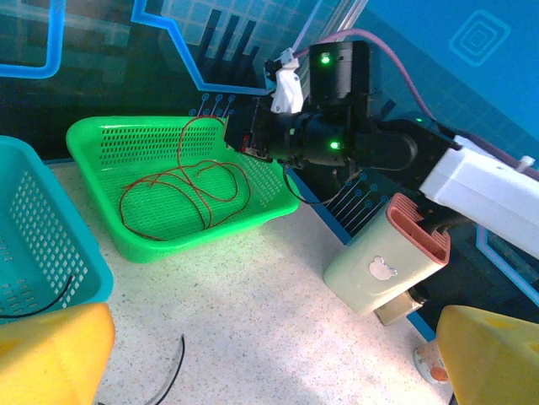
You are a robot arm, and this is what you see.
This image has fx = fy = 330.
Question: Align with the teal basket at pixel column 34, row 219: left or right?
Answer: left

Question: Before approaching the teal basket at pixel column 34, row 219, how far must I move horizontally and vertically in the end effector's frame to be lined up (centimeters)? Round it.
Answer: 30 centimeters left, then 13 centimeters down

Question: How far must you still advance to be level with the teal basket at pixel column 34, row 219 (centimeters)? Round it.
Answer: 28 centimeters

